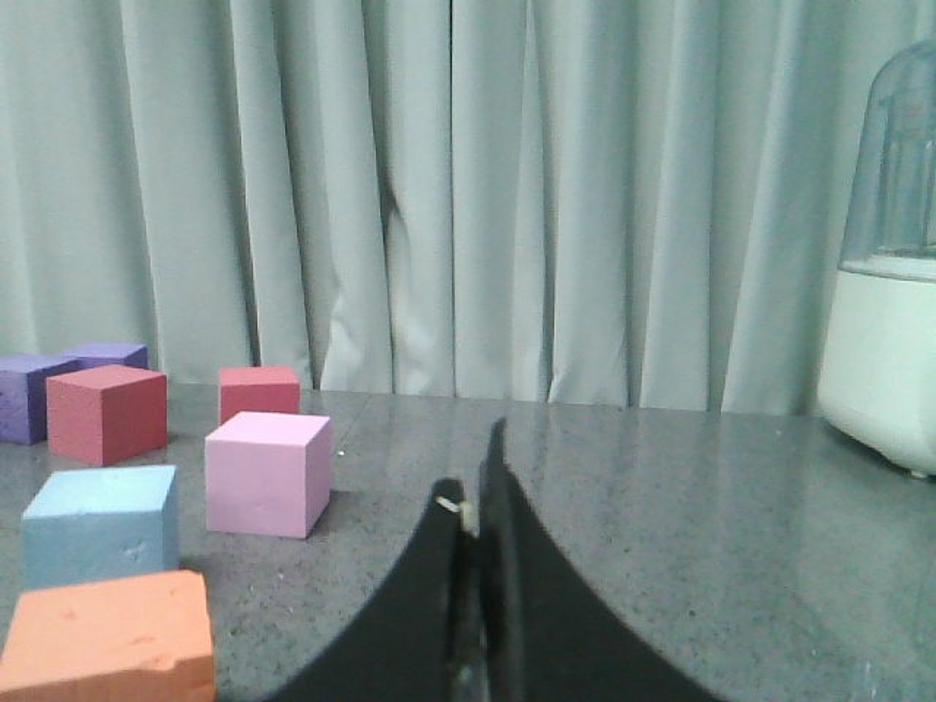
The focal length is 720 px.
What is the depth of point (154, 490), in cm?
36.3
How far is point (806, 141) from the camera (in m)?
0.735
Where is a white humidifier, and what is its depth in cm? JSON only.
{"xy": [885, 337], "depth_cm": 61.9}
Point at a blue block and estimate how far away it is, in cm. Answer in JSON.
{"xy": [101, 521], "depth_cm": 33.9}
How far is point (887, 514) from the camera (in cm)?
53.1
